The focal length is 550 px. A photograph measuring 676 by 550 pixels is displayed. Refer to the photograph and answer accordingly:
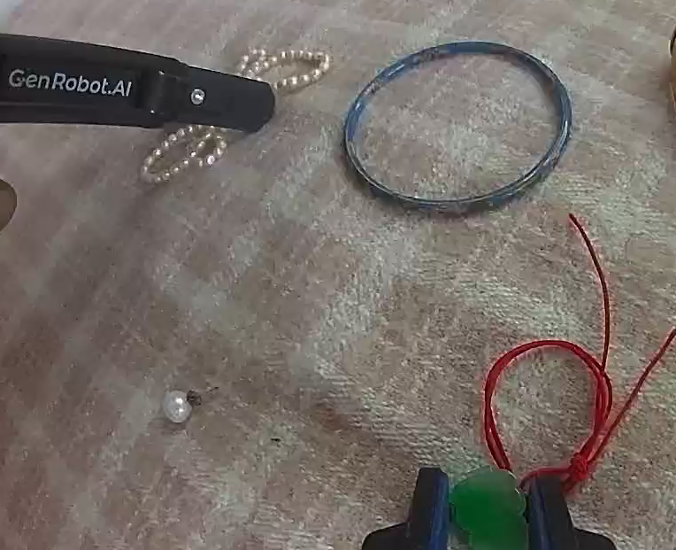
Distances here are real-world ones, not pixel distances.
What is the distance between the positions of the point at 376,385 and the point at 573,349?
5.0 centimetres

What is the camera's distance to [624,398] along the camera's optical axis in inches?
4.36

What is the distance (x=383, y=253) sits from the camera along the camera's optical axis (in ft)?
0.492

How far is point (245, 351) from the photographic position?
153 mm

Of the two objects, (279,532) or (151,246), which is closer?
(279,532)

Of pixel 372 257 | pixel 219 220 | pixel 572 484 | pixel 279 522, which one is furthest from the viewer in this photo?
pixel 219 220

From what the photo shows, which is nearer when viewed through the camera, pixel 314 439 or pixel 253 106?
pixel 314 439

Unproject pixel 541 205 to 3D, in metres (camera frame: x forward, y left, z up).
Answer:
(0.140, -0.054, 0.020)

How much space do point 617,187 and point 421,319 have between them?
2.57 inches

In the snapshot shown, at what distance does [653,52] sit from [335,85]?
11.1 centimetres

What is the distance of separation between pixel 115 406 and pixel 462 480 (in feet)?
0.376

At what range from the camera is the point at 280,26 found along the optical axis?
0.721ft

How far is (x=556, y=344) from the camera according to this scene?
0.122m

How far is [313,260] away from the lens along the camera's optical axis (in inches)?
6.19

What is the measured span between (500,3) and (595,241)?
11.1 cm

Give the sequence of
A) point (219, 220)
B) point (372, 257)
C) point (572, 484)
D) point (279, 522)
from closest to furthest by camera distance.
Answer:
1. point (572, 484)
2. point (279, 522)
3. point (372, 257)
4. point (219, 220)

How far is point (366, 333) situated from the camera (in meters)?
0.141

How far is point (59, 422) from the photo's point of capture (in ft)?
0.564

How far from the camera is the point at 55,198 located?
0.227 m

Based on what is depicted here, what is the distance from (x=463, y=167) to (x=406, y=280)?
0.126 feet

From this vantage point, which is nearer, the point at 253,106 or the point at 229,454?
the point at 229,454

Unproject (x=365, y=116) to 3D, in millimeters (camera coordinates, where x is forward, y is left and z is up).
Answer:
(176, -7, 52)

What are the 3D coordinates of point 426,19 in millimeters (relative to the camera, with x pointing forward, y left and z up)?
(192, -29, 99)
